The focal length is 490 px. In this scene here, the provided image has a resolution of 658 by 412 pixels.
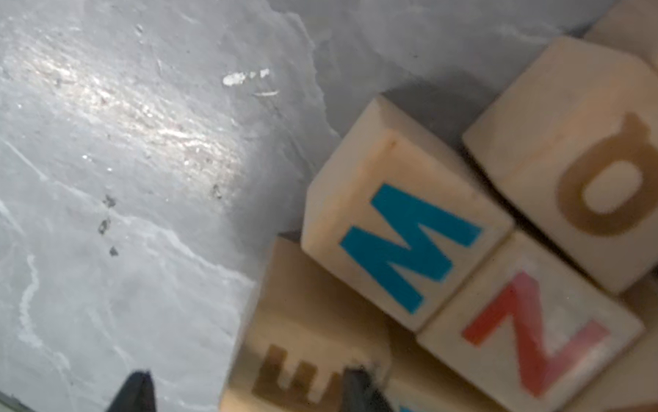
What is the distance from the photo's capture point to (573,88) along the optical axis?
0.321 feet

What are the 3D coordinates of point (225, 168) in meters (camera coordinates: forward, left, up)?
(0.125, 0.027, 0.009)

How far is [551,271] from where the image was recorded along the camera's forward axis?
103mm

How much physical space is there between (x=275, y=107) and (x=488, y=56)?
1.91 inches

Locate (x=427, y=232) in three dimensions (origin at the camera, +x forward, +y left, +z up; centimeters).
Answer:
(10.0, -1.7, -0.4)

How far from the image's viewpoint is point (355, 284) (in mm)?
105

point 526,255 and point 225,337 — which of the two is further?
point 225,337

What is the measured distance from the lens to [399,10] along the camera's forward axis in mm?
111

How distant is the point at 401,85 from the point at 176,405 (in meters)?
0.109

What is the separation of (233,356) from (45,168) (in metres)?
0.069

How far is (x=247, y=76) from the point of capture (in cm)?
11.6

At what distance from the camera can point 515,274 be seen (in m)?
0.103

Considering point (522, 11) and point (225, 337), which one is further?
point (225, 337)

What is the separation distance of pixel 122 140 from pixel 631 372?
0.116 metres

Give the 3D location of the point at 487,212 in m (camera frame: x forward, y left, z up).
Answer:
(0.099, -0.028, 0.000)

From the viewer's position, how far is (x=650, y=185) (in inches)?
3.80

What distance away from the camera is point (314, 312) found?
0.112 metres

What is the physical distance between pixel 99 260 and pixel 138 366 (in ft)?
0.110

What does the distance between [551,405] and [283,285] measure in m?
0.055

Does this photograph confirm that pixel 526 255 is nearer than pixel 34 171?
Yes

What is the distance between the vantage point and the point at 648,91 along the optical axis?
0.091 meters
